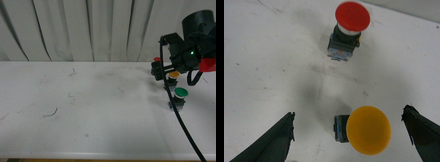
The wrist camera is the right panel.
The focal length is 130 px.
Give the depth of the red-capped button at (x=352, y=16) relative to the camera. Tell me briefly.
It's 14.3 centimetres away.

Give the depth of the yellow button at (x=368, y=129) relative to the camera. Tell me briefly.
It's 10.7 centimetres away.

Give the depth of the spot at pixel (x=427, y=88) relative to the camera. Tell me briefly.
It's 22.0 centimetres away.

